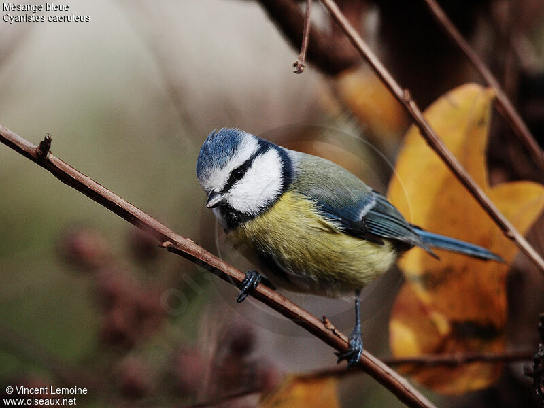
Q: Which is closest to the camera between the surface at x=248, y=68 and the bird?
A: The bird, it seems.
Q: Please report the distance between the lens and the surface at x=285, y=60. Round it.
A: Approximately 12 inches.
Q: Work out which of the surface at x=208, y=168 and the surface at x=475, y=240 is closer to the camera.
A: The surface at x=208, y=168 is nearer the lens.
